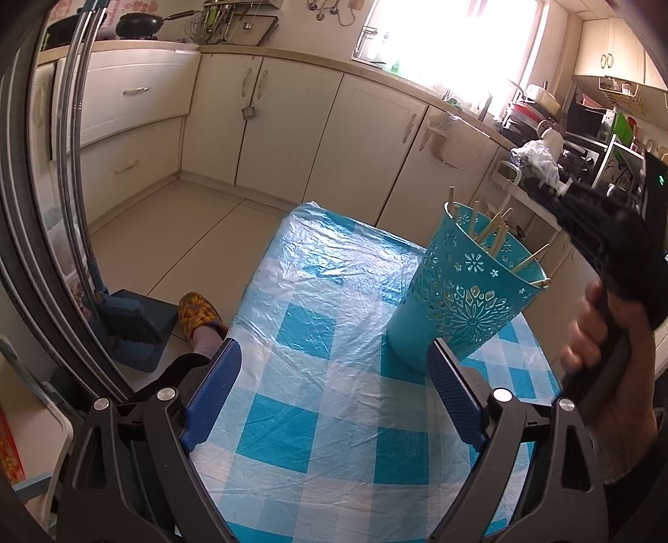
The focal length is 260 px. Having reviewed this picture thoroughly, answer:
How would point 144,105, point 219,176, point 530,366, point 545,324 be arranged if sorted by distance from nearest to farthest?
point 530,366 → point 144,105 → point 545,324 → point 219,176

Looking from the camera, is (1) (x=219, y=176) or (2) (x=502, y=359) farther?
(1) (x=219, y=176)

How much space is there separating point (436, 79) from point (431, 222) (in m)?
0.961

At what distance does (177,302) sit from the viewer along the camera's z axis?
2.311 ft

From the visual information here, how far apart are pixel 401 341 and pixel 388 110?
0.979 meters

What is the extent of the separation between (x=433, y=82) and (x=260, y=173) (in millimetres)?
1198

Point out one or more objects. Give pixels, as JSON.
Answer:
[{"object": "small green indicator light", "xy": [661, 179]}, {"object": "red printed sheet", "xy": [8, 450]}]

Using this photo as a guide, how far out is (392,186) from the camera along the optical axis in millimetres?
1089

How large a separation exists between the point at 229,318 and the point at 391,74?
1.571 meters

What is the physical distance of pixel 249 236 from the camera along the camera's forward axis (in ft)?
3.442

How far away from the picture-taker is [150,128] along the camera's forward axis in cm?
78.5

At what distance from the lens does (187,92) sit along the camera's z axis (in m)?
0.855

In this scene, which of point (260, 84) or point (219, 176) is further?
point (219, 176)

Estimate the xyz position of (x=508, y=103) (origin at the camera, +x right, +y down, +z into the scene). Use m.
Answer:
(1.114, -1.057, 1.068)

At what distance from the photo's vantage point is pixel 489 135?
0.850m

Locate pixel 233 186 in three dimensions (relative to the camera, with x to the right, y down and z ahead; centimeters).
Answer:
(-50.6, -44.0, 120.8)

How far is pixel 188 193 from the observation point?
3.715 ft

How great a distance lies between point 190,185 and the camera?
1.185m
